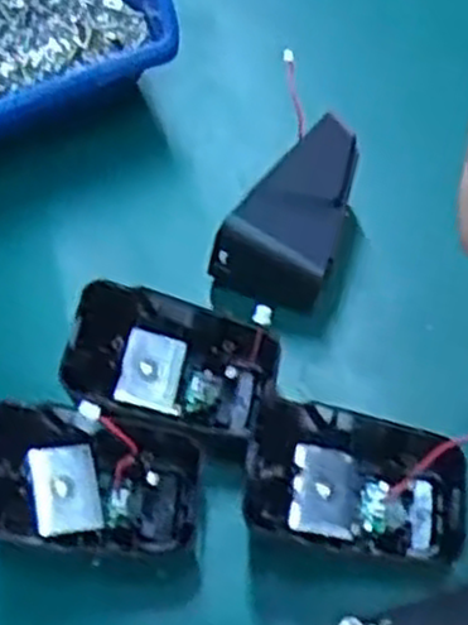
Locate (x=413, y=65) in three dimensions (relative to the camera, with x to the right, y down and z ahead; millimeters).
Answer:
(80, -110, 419)

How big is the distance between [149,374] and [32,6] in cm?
19.5

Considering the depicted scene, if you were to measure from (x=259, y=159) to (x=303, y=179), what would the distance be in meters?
0.062

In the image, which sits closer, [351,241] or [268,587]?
[268,587]

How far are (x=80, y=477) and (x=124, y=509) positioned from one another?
0.057 ft

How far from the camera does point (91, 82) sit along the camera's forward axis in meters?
0.360

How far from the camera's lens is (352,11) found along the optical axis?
43.3 cm

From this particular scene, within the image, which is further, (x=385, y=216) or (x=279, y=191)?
(x=385, y=216)

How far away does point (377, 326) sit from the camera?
1.127 ft

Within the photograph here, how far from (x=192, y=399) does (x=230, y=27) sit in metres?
0.190

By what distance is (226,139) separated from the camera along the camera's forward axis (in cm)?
39.6

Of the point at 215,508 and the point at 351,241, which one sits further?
the point at 351,241

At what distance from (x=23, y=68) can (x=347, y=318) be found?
163 millimetres

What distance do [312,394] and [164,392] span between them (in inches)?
2.08

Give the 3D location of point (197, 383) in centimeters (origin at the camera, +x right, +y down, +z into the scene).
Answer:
(-1.2, 2.4, 31.9)

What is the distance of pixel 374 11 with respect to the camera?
1.420 feet

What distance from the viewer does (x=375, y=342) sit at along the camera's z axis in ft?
1.112

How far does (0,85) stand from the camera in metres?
0.372

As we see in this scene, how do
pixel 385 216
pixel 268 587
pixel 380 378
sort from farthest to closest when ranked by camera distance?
pixel 385 216 > pixel 380 378 > pixel 268 587

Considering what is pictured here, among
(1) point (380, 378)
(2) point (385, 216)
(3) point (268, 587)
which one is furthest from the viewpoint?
(2) point (385, 216)

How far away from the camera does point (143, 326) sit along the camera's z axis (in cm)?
32.3

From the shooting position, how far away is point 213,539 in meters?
0.303

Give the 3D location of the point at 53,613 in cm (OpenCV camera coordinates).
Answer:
(-5.6, 9.4, 29.0)
